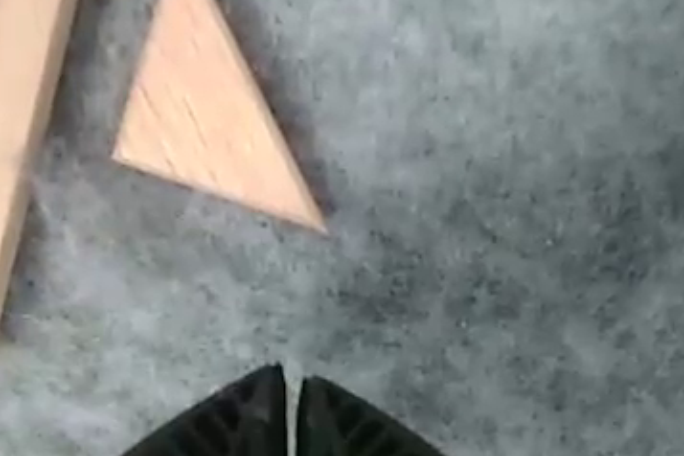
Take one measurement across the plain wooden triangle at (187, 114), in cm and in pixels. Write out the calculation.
True size ≈ 2.4 cm
Edge pixels: (113, 152), (255, 81)
Apparent size = √((255 − 113)² + (152 − 81)²) = 159 px
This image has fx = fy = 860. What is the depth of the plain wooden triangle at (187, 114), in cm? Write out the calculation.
Distance = focal length × true size ÷ apparent size = 860 × 2.4 ÷ 159 = 13.0 cm
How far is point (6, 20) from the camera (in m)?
0.124
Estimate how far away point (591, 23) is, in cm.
13.6
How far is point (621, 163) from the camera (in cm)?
13.9
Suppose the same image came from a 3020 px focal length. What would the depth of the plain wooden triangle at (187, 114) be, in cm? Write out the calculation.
Distance = focal length × true size ÷ apparent size = 3020 × 2.4 ÷ 159 = 45.6 cm
